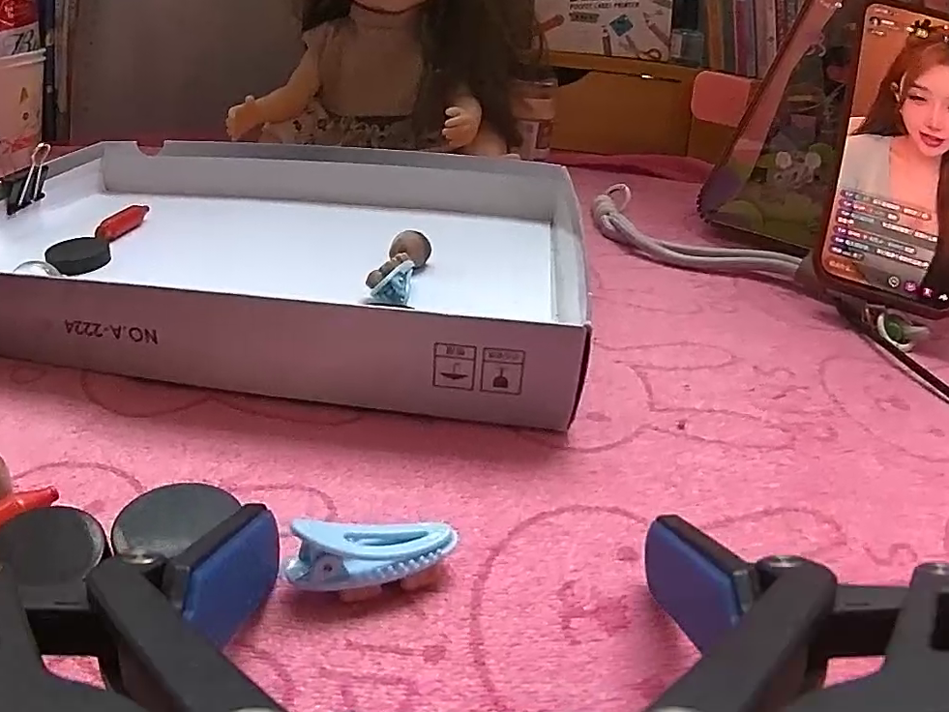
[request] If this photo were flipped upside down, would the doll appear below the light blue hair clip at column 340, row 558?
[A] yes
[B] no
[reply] [A]
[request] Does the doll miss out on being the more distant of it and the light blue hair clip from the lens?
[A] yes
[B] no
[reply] [B]
